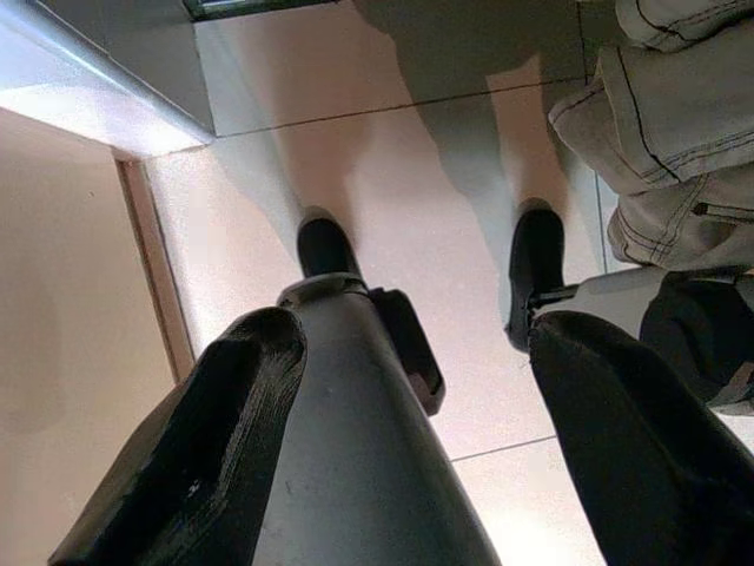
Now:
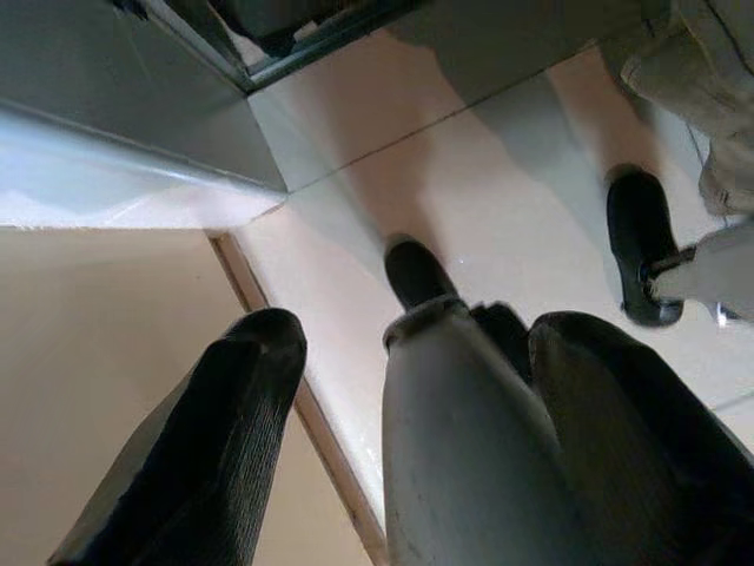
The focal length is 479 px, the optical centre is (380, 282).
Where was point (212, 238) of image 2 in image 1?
[119, 160]
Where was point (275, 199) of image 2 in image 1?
[199, 139]
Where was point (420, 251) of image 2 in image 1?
[334, 230]
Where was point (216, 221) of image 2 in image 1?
[128, 141]
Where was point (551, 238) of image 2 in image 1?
[459, 250]
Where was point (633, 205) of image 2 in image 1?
[536, 238]
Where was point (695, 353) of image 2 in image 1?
hidden
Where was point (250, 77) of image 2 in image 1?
[202, 3]
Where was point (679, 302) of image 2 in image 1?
hidden
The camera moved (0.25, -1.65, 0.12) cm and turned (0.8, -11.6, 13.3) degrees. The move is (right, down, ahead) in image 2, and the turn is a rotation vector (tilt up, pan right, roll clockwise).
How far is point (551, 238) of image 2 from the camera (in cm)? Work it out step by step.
Match in image 1: (459, 250)
Lens distortion: small
With the camera's turn undone = (459, 250) rotated by (-0.8, 11.6, -13.3) degrees = (553, 225)
Disparity in y = 225 − 238 = -13 px
Pixels from centre = 225 − 282 = -57 px
Depth = (focal length × move down − pixels from centre × move ahead) ÷ disparity = (479 × (-1.65) − (-57) × 0.12) ÷ (-13) = (-790.35 − (-6.84)) ÷ (-13) = -783.51 ÷ (-13) = 60.3 cm
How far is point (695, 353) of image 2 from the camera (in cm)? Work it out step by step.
Match in image 1: hidden, so can't triangulate
Depth by eye ≈ 63.3 cm
